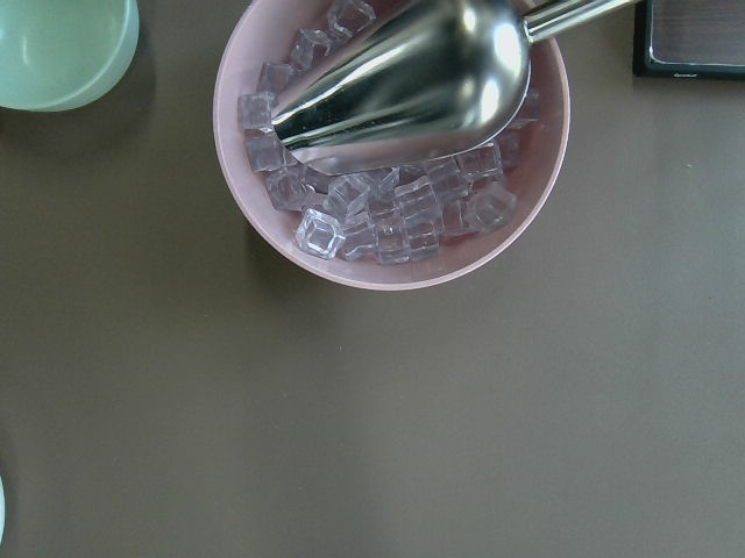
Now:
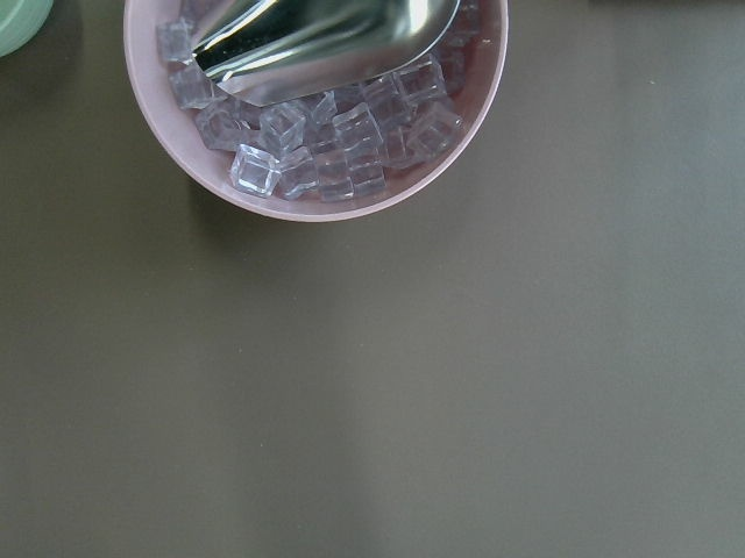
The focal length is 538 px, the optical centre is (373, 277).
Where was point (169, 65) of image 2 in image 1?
[246, 132]
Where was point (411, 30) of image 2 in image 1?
[480, 121]
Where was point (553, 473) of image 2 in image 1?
[578, 530]
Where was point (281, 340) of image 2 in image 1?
[324, 387]
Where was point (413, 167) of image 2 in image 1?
[467, 236]
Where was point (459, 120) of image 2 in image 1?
[514, 198]
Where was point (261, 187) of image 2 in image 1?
[324, 248]
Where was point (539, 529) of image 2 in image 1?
out of view
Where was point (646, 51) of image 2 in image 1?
[684, 136]
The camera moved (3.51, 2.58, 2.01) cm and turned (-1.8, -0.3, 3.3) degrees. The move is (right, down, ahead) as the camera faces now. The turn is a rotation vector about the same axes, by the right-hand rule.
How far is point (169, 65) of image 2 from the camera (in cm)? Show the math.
In image 1: (246, 132)
Lens distortion: small
Without the rotation = (246, 132) rotated by (1.8, 0.3, -3.3) degrees = (239, 121)
Disparity in x = 239 - 169 = 70 px
Pixels from centre = 239 - 373 = -134 px
Depth = (focal length * move right - pixels from centre * move ahead) / disparity = (538 * 3.51 - (-134) * 2.01) / 70 = (1888.38 - (-269.34)) / 70 = 2157.72 / 70 = 30.8 cm
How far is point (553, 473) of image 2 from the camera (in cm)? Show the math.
In image 1: (578, 530)
Lens distortion: small
Without the rotation = (578, 530) rotated by (1.8, 0.3, -3.3) degrees = (592, 498)
Disparity in x = 592 - 553 = 39 px
Pixels from centre = 592 - 373 = 219 px
Depth = (focal length * move right - pixels from centre * move ahead) / disparity = (538 * 3.51 - 219 * 2.01) / 39 = (1888.38 - 440.19) / 39 = 1448.19 / 39 = 37.1 cm
